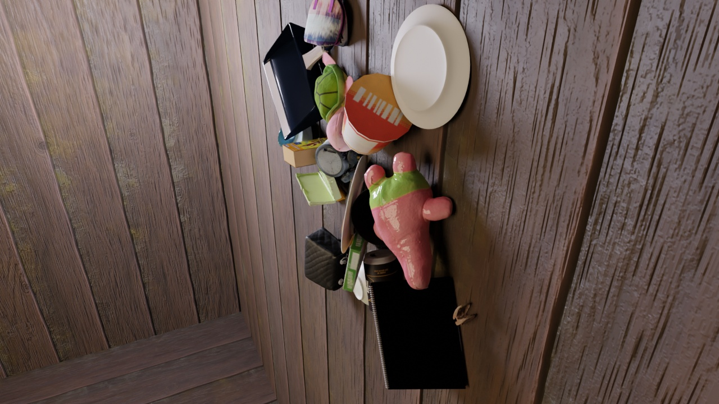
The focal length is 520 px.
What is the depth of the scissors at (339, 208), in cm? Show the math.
Edge pixels: (349, 182), (339, 240)
Real span across the line of sight ≈ 14.8 cm
Span in pixels = √((349 − 339)² + (240 − 182)²) = 59 px
Distance from the camera = focal length × real span / span in pixels = 520 × 14.8 / 59 = 130.4 cm
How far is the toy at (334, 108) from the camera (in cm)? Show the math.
Edge pixels: (333, 58), (332, 146)
Real span across the line of sight ≈ 18.9 cm
Span in pixels = √((333 − 332)² + (146 − 58)²) = 88 px
Distance from the camera = focal length × real span / span in pixels = 520 × 18.9 / 88 = 111.7 cm
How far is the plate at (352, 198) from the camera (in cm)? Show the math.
Edge pixels: (361, 156), (342, 253)
Real span across the line of sight ≈ 20.8 cm
Span in pixels = √((361 − 342)² + (253 − 156)²) = 99 px
Distance from the camera = focal length × real span / span in pixels = 520 × 20.8 / 99 = 109.3 cm
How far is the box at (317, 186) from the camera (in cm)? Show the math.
Edge pixels: (296, 173), (343, 199)
Real span across the line of sight ≈ 13.6 cm
Span in pixels = √((343 − 296)² + (199 − 173)²) = 54 px
Distance from the camera = focal length × real span / span in pixels = 520 × 13.6 / 54 = 131.0 cm
